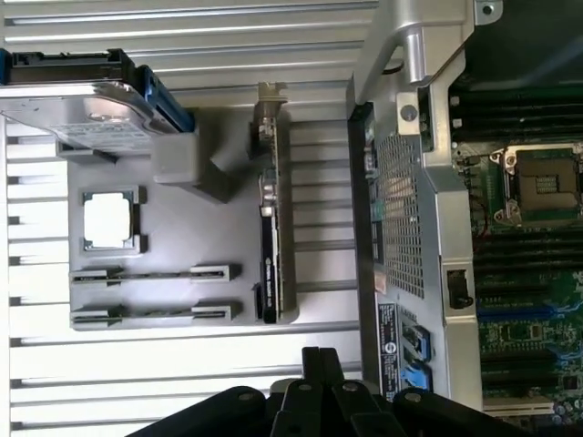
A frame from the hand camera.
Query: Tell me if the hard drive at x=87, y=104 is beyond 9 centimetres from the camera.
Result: Yes.
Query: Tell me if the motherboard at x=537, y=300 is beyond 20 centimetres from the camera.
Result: Yes.
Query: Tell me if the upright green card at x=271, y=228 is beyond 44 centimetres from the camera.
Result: No.
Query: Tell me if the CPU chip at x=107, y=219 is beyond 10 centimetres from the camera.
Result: Yes.
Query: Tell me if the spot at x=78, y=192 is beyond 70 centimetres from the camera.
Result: No.
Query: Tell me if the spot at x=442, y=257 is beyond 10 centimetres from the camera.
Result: Yes.
